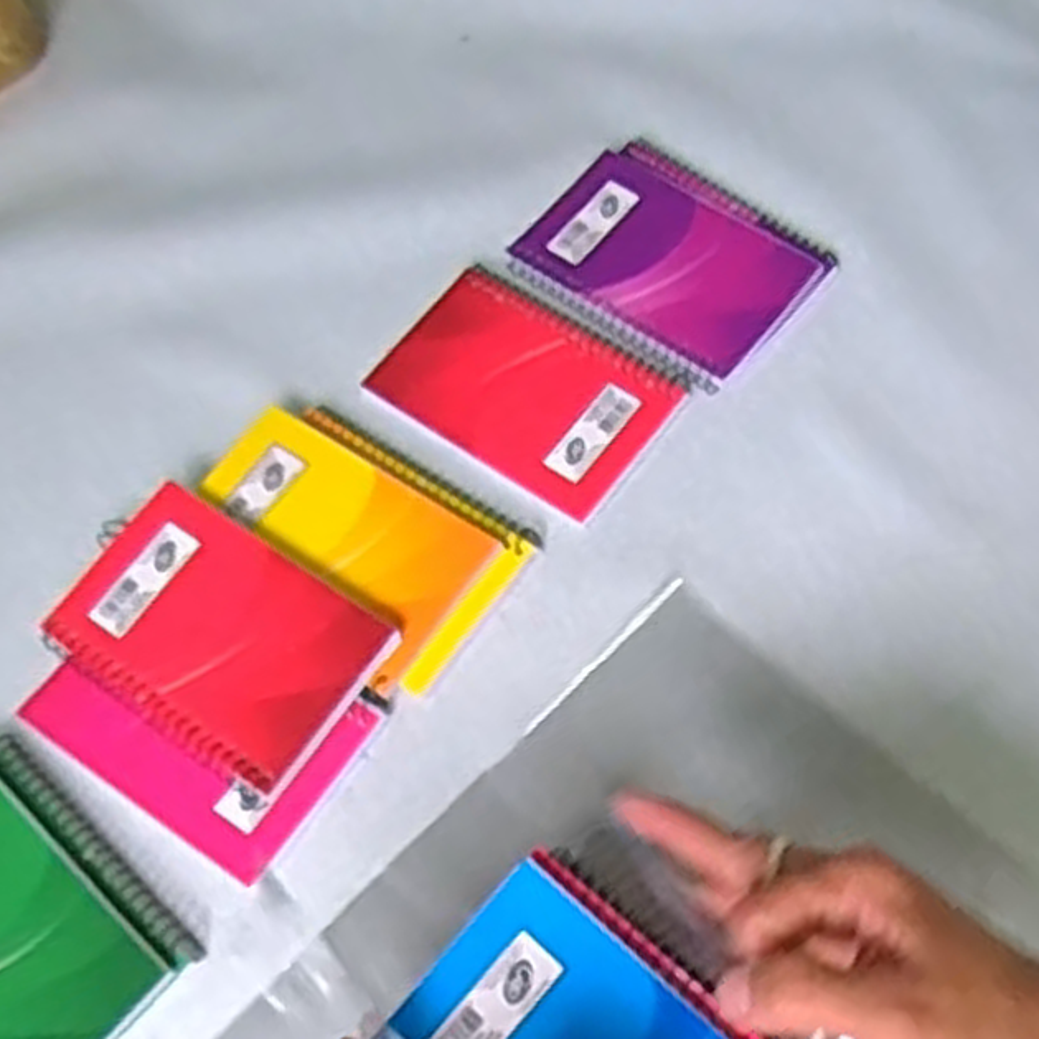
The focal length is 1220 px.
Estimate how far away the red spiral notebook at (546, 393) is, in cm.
56.3
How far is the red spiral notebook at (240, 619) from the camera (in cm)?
50.5
